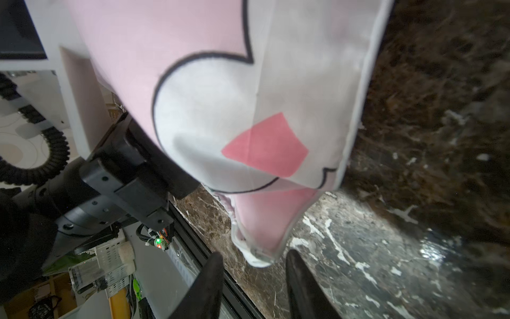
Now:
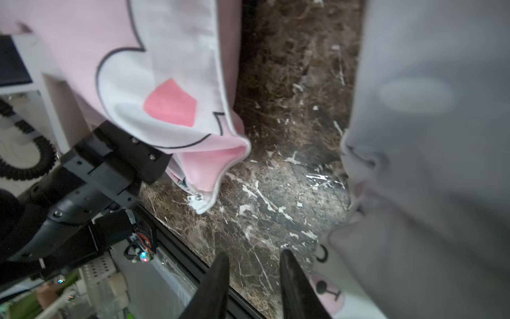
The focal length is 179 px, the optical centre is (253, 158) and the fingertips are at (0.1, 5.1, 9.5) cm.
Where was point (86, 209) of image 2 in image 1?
[103, 220]
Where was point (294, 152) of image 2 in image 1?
[411, 206]
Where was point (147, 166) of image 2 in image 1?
[180, 179]
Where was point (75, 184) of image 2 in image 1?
[93, 194]
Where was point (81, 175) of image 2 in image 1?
[105, 190]
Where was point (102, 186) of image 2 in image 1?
[129, 205]
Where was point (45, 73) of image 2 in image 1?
[64, 48]
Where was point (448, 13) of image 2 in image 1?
out of view
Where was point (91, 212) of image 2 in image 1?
[107, 223]
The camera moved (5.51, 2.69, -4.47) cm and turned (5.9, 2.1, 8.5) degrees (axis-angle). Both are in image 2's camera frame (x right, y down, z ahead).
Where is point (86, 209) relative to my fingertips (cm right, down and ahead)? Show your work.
In image 1: (103, 220)
Lens distortion: small
With the camera's turn undone = (103, 220) rotated by (-5.9, -2.1, -8.5) degrees = (97, 268)
Disparity in y = 268 - 209 = 59 px
Pixels from centre = 268 - 158 = 110 px
Depth = (focal length * move down - pixels from centre * move ahead) / disparity = (179 * 2.69 - 110 * (-4.47)) / 59 = (481.51 - (-491.7)) / 59 = 973.21 / 59 = 16.5 cm
Right of the camera: about -15.4 cm
Down from the camera: about 4.4 cm
From the fingertips = (right, down, depth) - fingertips = (-15.4, 4.4, 16.5) - (0.1, 5.1, 9.5) = (-15.5, -0.7, 7.0) cm
If I closed now, would that point be between the fingertips? no
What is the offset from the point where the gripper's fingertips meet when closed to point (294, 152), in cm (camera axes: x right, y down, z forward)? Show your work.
In image 1: (411, 206)
Lens distortion: small
With the camera's turn undone = (411, 206) rotated by (-5.9, -2.1, -8.5) degrees = (410, 201)
Disparity in x = 410 - 294 = 116 px
Pixels from centre = 410 - 253 = 157 px
Depth = (focal length * move right - pixels from centre * move ahead) / disparity = (179 * 5.51 - 157 * (-4.47)) / 116 = (986.29 - (-701.79)) / 116 = 1688.08 / 116 = 14.6 cm
Right of the camera = (x - centre x) * depth / focal length = (294 - 253) * 14.6 / 179 = 3.3 cm
Down from the camera = (y - centre y) * depth / focal length = (152 - 158) * 14.6 / 179 = -0.5 cm
From the fingertips = (right, down, depth) - fingertips = (3.3, -0.5, 14.6) - (0.1, 5.1, 9.5) = (3.2, -5.6, 5.1) cm
If I closed now, would that point be between the fingertips? no
